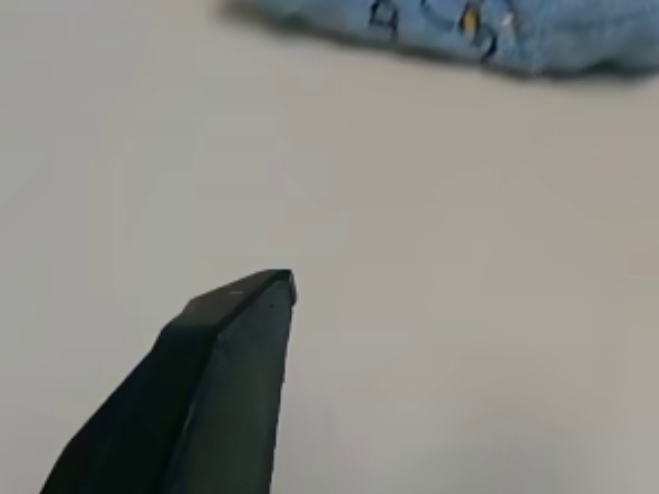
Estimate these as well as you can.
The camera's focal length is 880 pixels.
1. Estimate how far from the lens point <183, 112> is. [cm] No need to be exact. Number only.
32
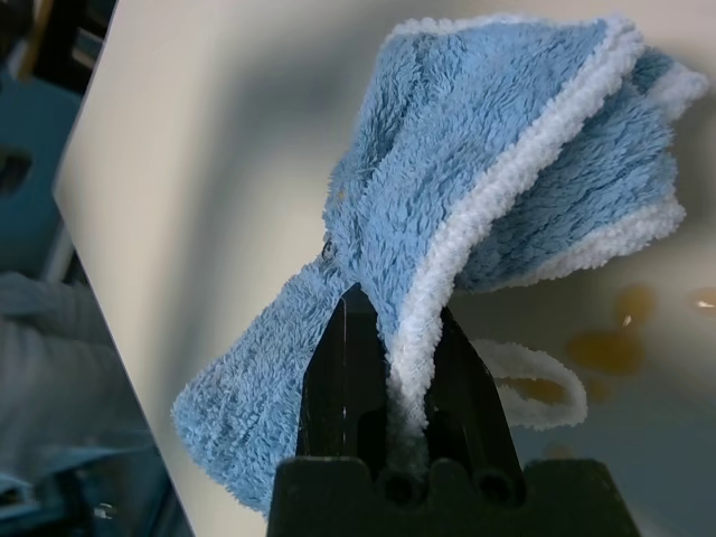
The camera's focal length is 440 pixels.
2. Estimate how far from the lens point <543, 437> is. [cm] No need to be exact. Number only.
14
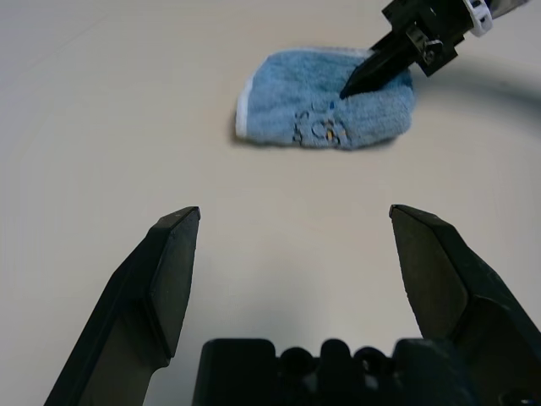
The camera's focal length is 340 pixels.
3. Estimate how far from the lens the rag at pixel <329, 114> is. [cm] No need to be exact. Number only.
31
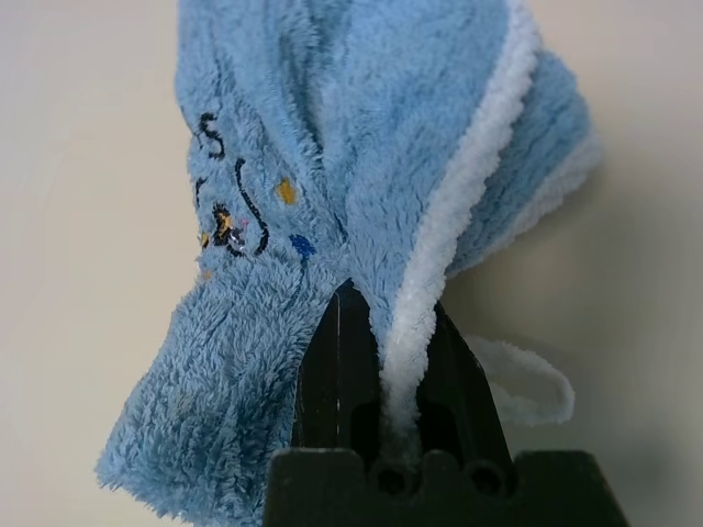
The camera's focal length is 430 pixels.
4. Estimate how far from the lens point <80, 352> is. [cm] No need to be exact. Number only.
16
